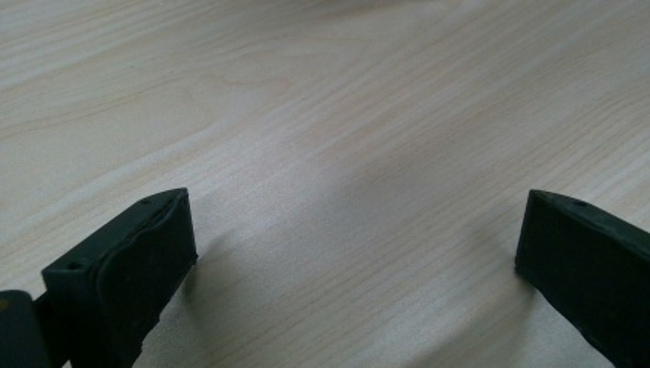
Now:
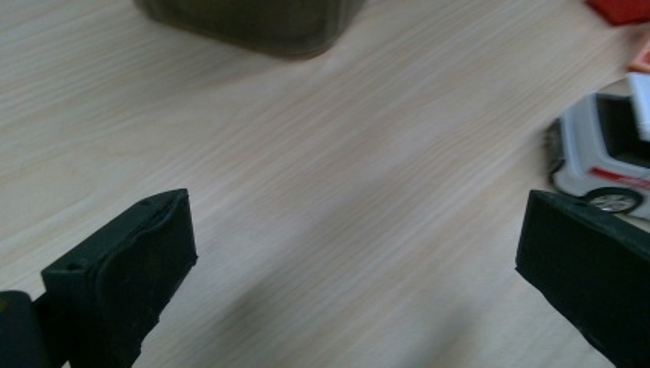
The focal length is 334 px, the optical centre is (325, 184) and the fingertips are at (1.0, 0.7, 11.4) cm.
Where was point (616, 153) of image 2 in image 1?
out of view
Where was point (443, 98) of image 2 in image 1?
[613, 48]
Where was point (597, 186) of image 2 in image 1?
out of view
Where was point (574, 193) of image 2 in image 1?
out of view
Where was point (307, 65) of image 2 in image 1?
[442, 1]
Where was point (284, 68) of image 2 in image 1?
[417, 2]
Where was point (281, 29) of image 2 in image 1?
out of view
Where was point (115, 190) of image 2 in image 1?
[238, 122]
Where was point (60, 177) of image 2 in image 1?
[178, 103]
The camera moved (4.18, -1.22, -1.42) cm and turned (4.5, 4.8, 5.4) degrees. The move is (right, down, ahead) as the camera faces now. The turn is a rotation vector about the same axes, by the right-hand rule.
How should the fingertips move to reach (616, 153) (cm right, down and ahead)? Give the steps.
In image 1: out of view, so can't triangulate
Estimated depth ≈ 11.2 cm
Right of the camera ≈ 9.9 cm
Down from the camera ≈ -1.1 cm
Offset = (right, down, depth) - fingertips = (9.9, -1.1, 11.2) - (1.0, 0.7, 11.4) = (8.9, -1.8, -0.2) cm
Between the fingers? no
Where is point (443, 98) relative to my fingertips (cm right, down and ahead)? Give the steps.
In image 1: (613, 48)
Lens distortion: small
Without the rotation = (613, 48) rotated by (-4.5, -4.8, -5.4) degrees = (549, 62)
Disparity in x = 549 - 443 = 106 px
Pixels from centre = 549 - 325 = 224 px
Depth = (focal length × move right - pixels from centre × move ahead) / disparity = (334 × 4.18 - 224 × (-1.42)) / 106 = (1396.12 - (-318.08)) / 106 = 1714.2 / 106 = 16.2 cm
Right of the camera = (x - centre x) × depth / focal length = (443 - 325) × 16.2 / 334 = 5.7 cm
Down from the camera = (y - centre y) × depth / focal length = (98 - 184) × 16.2 / 334 = -4.2 cm
Offset = (right, down, depth) - fingertips = (5.7, -4.2, 16.2) - (1.0, 0.7, 11.4) = (4.7, -4.9, 4.8) cm
Between the fingers? no
